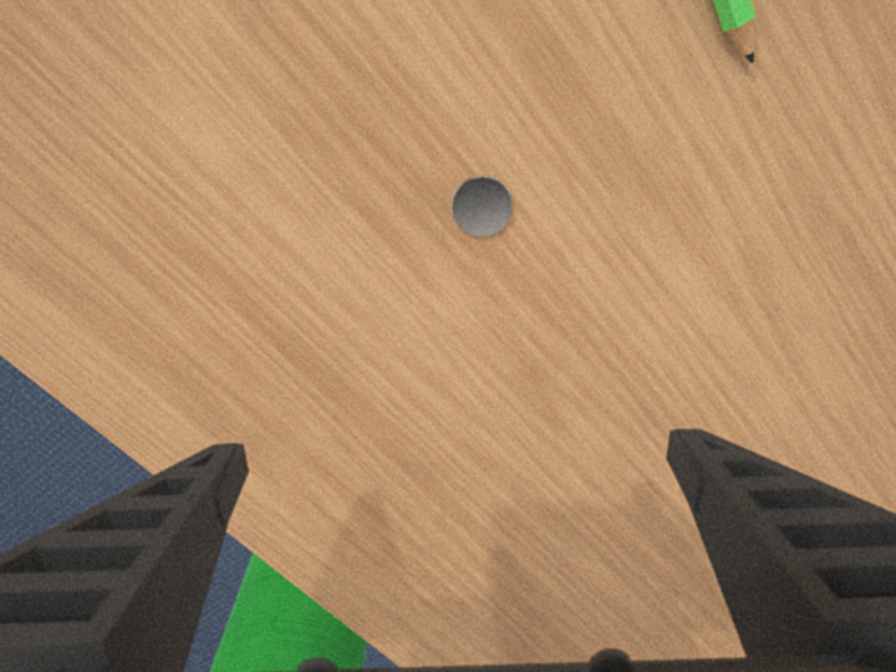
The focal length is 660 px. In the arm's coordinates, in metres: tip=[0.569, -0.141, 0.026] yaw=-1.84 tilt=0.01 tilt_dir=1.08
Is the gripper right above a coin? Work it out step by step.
Coin: pixel (482, 205)
Where the gripper would land: (454, 293)
Offset right in the image ~ 0.009 m
Offset up in the image ~ 0.029 m
Image right, in the arm's axes = (cos(yaw), sin(yaw)) = (cos(-1.84), sin(-1.84)) = (-0.266, -0.964)
Image up, in the arm's axes = (-sin(yaw), cos(yaw)) = (0.964, -0.266)
Move = offset right * image right + offset up * image up = 0.009 * (-0.266, -0.964) + 0.029 * (0.964, -0.266) = (0.026, -0.016) m
Goal = tip + move = (0.569, -0.141) + (0.026, -0.016) = (0.595, -0.157) m
Length of the move = sqrt(0.026**2 + (-0.016)**2) = 0.031 m
Lined up (within 0.02 m)? 0.031 >= 0.02, so no
